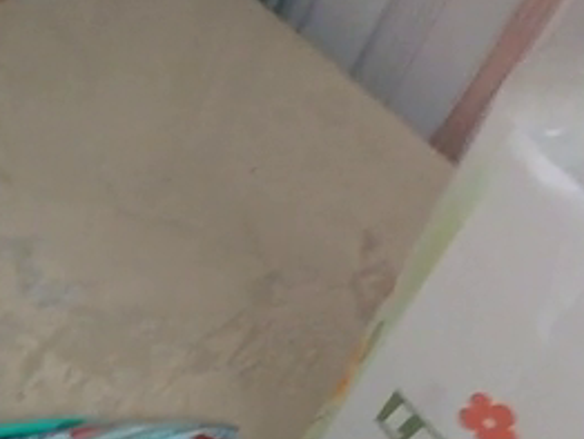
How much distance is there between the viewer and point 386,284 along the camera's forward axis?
620 mm

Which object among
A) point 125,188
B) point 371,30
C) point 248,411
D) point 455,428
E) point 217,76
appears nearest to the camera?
point 455,428

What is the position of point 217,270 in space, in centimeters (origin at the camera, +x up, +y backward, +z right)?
(-3.3, -56.8, -4.6)

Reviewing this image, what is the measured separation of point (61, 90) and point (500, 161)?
406 millimetres

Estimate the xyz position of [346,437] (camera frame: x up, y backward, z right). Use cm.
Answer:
(-10.1, -40.2, 2.6)

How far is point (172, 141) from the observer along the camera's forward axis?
2.099 ft

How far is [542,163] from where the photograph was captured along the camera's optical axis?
0.29 meters

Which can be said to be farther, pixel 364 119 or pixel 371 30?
pixel 371 30

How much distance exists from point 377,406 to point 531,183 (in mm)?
134

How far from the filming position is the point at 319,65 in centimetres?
79.2

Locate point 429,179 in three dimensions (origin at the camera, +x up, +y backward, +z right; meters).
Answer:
(0.034, -0.734, 0.117)

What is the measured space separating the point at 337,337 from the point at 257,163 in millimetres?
161

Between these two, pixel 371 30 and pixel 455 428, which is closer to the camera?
pixel 455 428

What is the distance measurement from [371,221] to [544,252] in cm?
36.4

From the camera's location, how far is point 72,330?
49.7cm

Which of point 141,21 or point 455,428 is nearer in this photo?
point 455,428

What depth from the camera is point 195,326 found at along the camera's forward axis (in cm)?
52.9

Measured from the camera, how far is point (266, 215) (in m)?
0.62

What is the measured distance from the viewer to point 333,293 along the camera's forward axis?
593 mm

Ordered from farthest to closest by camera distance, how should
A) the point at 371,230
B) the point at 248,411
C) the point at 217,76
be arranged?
1. the point at 217,76
2. the point at 371,230
3. the point at 248,411

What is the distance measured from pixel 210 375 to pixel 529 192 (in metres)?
0.27

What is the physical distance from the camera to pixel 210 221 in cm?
59.9

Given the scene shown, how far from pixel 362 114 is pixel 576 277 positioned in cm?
48.5
